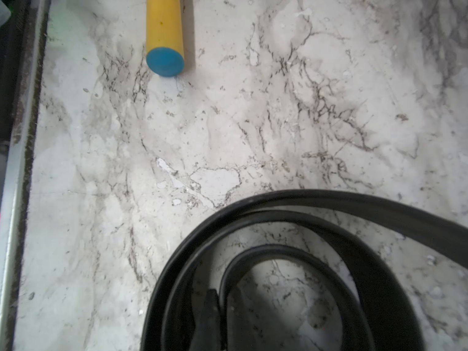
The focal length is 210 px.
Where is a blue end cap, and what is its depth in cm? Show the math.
Pixel: (163, 59)
Edges: (146, 61), (183, 61)
Span in the image = 183 - 146 = 37 px
Physical span ≈ 2.4 cm
Distance from the camera = focal length * physical span / span in the image = 210 * 2.4 / 37 = 13.6 cm
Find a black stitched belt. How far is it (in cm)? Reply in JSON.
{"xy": [171, 324], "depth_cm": 10.8}
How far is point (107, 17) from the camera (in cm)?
17.0
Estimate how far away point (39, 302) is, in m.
0.117
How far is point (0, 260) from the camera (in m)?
0.119
